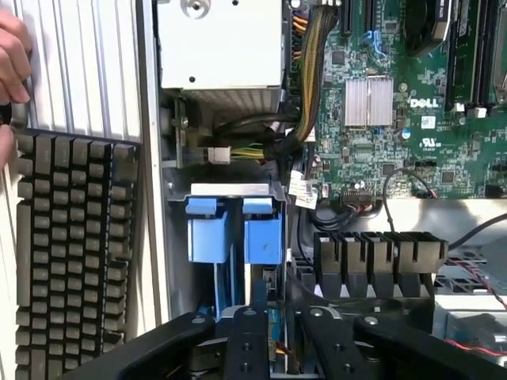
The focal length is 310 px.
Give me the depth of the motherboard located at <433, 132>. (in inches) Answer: Looks like 11.8 inches.
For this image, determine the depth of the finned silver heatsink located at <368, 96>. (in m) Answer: 0.292 metres or so.
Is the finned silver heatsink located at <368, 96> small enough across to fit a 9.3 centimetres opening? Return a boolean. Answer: true
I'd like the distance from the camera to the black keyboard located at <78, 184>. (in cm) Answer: It's about 31.2 centimetres away.
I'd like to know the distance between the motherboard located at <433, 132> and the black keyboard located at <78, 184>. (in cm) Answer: roughly 35.6 centimetres
